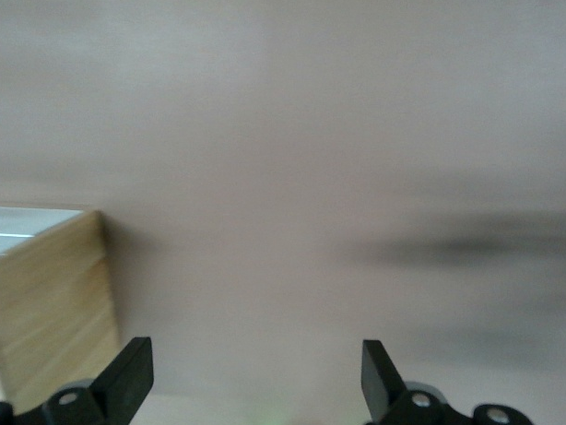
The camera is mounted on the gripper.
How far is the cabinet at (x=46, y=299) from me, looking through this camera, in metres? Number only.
0.421
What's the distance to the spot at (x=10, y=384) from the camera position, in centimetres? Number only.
37.2
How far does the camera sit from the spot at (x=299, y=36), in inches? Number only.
16.8
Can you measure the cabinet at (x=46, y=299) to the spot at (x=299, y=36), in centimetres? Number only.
43.5
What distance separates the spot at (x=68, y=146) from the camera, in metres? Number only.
0.501
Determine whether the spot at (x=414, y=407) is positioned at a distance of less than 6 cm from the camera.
No
